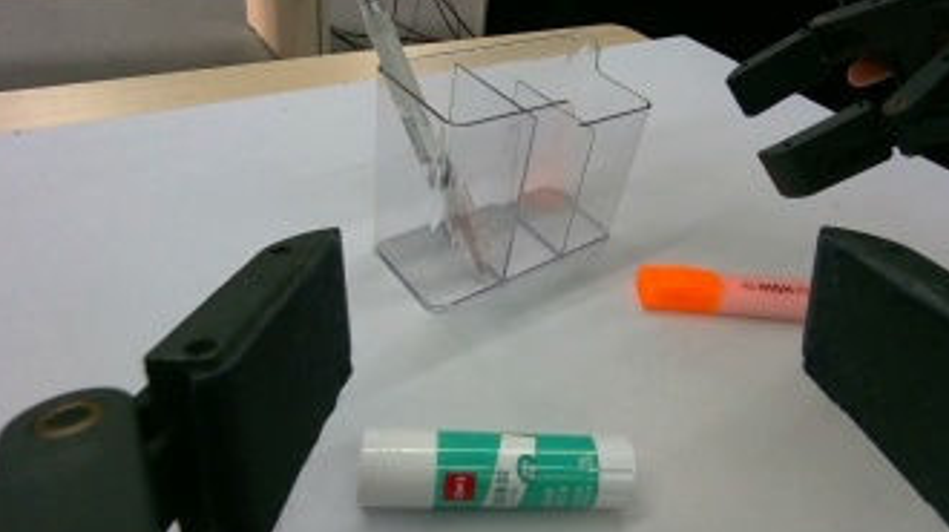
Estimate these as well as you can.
how wide the green-and-white glue stick is?

Approx. 2.6 centimetres

Roughly how long would you say the green-and-white glue stick is?

Approx. 9.4 centimetres

Which is further into the scene, the orange highlighter or the pen?

The orange highlighter

